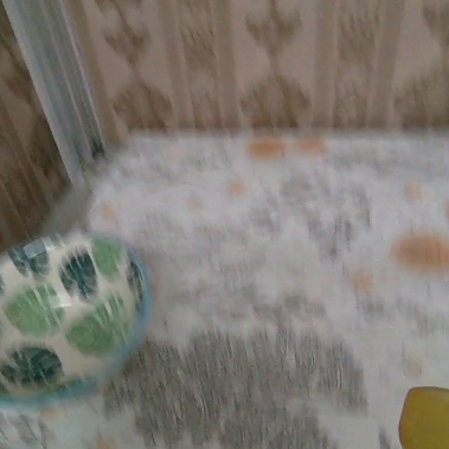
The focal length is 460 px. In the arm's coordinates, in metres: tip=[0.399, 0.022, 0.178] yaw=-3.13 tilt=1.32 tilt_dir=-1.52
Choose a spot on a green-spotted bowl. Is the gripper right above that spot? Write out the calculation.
Green-spotted bowl: pixel (44, 318)
Going straight down, the gripper lands: below the image
Error right in the image ≈ -0.104 m
Error up in the image ≈ 0.158 m
Image right, in the arm's axes = (cos(yaw), sin(yaw)) = (cos(-3.13), sin(-3.13)) = (-1.000, -0.012)
Image up, in the arm's axes = (-sin(yaw), cos(yaw)) = (0.012, -1.000)
Move = error right × image right + error up × image up = -0.104 × (-1.000, -0.012) + 0.158 × (0.012, -1.000) = (0.106, -0.157) m
Goal = tip + move = (0.399, 0.022) + (0.106, -0.157) = (0.505, -0.135) m
Distance to move = √(0.106² + (-0.157)²) = 0.189 m
Lined up (within 0.02 m)? 0.189 ≥ 0.02, so no
